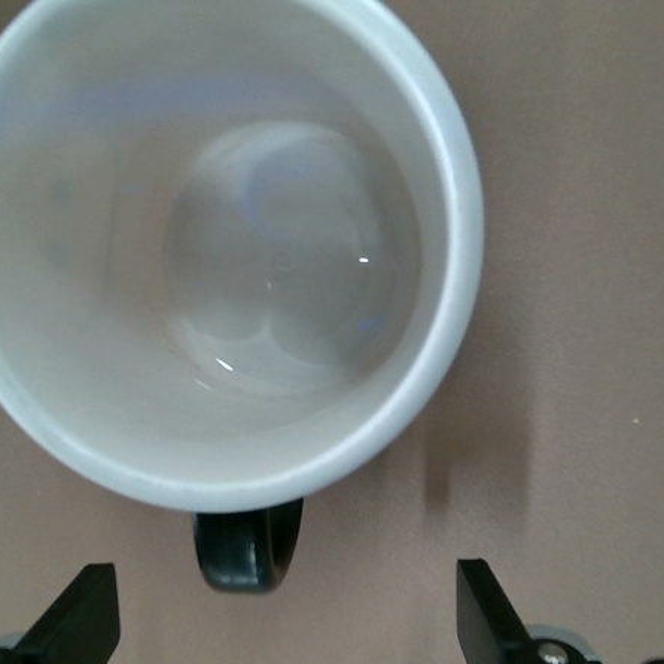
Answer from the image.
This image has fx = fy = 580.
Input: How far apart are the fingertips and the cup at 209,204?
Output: around 11.4 cm
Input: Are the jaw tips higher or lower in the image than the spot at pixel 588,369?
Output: lower
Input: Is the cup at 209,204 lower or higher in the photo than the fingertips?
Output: higher
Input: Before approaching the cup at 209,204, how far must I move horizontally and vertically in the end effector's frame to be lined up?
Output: left by 2.6 cm / up by 10.6 cm
